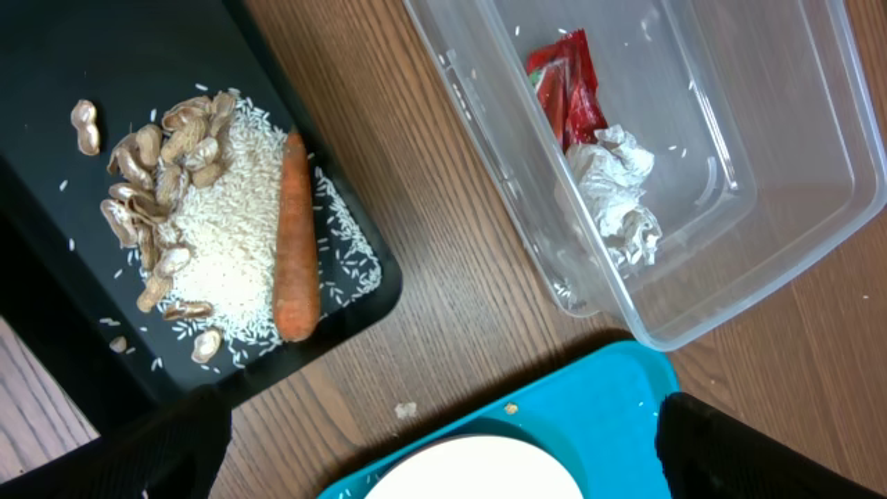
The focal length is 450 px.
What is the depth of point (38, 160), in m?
0.252
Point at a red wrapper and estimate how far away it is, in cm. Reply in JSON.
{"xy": [568, 83], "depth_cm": 29.0}
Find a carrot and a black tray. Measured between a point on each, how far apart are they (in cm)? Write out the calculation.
Carrot: pixel (290, 237), depth ≈ 26.8 cm
Black tray: pixel (57, 56), depth ≈ 24.8 cm
Gap across the image ≈ 15.9 cm
Depth gap = 26.8 − 24.8 = 2.0 cm
Straight-line distance = √(gap across the image² + depth gap²) = √(15.9² + 2.0²) = 16.0 cm
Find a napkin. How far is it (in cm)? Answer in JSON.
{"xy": [618, 194], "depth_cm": 25.8}
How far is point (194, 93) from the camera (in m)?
0.263
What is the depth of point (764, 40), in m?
0.279
